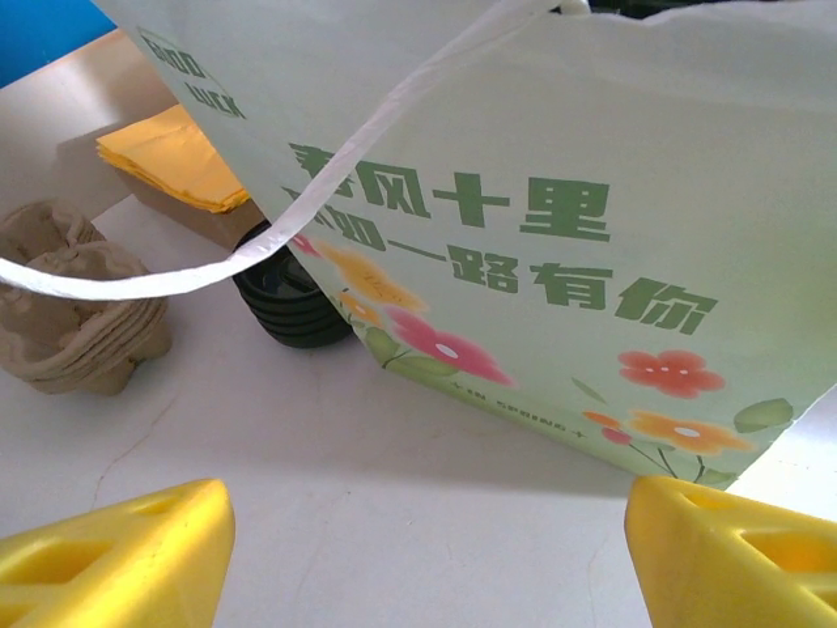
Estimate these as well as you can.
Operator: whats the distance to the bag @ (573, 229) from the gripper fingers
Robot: roughly 0.071 meters
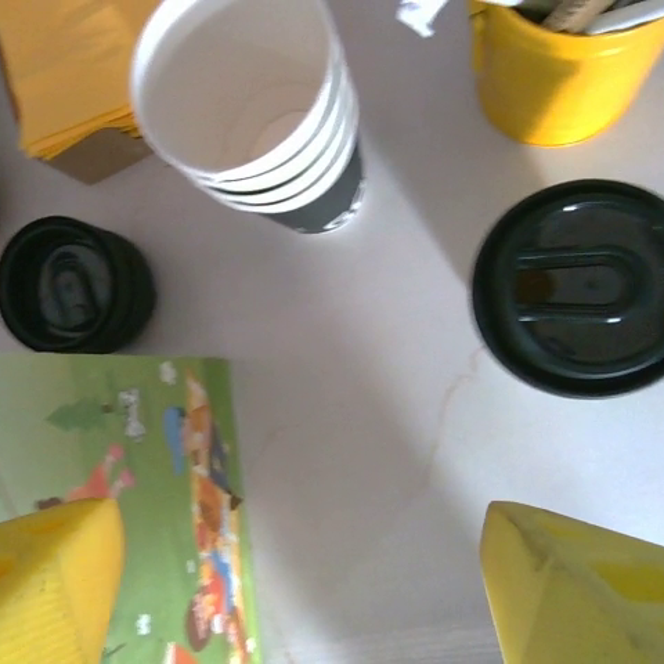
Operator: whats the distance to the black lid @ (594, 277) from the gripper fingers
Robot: roughly 0.169 meters
